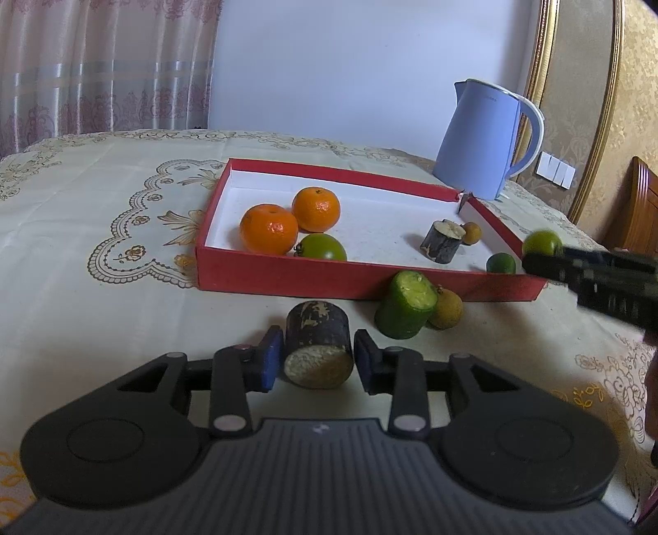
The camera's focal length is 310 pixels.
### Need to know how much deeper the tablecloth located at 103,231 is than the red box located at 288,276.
by 0.029 m

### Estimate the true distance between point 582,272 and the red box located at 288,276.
Just about 0.176 m.

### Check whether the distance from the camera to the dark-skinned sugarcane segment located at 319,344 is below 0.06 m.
No.

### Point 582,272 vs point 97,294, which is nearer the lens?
Point 582,272 is in front.

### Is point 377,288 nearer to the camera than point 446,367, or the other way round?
Looks like point 446,367.

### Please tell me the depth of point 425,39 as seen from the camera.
It's roughly 0.849 m from the lens.

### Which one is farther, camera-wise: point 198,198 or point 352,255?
Farther: point 198,198

